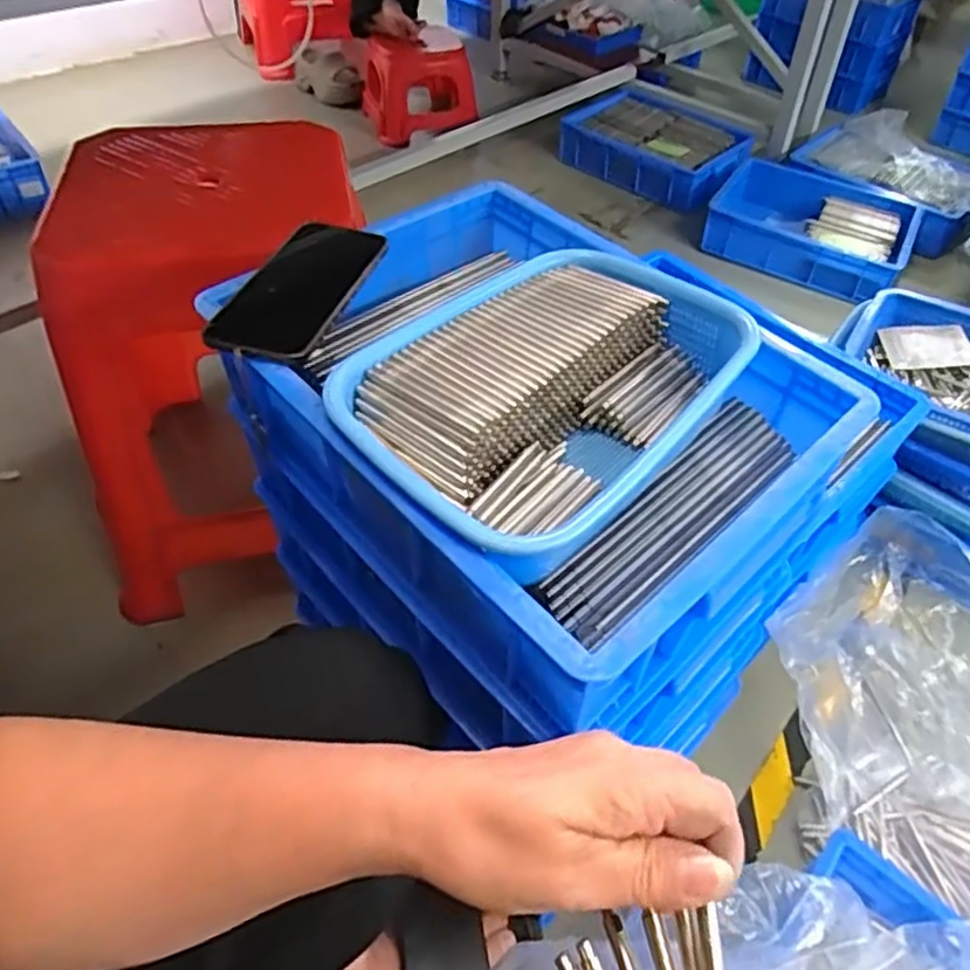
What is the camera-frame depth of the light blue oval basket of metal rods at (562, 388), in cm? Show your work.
Edges: (417, 505), (655, 270)
Actual size parallel to the image plane: about 24.2 cm
Size in the image = sqrt((655 - 417)^2 + (505 - 270)^2) = 334 px
Focal length: about 730 px
Depth = focal length * actual size / size in the image = 730 * 24.2 / 334 = 52.9 cm
